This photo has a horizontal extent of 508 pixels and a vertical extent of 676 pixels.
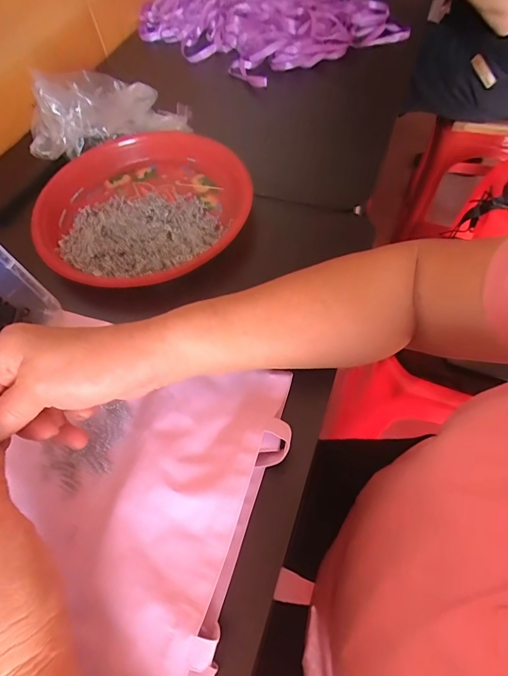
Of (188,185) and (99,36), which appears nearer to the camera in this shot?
(188,185)

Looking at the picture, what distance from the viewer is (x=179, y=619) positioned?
9.39 inches

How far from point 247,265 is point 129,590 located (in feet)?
1.14

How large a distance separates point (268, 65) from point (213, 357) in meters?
0.52

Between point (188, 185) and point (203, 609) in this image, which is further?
point (188, 185)

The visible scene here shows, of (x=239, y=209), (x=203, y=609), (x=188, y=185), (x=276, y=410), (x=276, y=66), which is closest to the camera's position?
(x=203, y=609)

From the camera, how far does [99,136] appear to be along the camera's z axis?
486 mm

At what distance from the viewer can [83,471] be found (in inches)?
12.28

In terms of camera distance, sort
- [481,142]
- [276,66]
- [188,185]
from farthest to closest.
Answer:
[481,142]
[276,66]
[188,185]

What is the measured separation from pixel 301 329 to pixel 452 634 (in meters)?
0.19

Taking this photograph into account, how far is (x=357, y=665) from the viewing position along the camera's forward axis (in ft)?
0.87

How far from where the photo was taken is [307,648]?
0.39 metres

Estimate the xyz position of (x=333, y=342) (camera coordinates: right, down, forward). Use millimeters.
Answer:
(60, 3, 298)

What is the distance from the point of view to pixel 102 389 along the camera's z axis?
0.25m

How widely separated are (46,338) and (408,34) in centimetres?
69.6

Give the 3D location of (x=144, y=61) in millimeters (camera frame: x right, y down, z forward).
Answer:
(-195, -494, 707)

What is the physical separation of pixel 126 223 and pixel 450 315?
33.6cm

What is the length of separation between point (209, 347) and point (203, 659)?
18.4 centimetres

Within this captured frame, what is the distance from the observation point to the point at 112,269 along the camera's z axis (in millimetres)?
408

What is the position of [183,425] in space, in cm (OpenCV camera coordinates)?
(-5.5, 6.8, 31.1)

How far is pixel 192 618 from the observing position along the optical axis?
238mm

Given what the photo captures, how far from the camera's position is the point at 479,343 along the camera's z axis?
0.935ft

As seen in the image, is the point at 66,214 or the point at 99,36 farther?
the point at 99,36
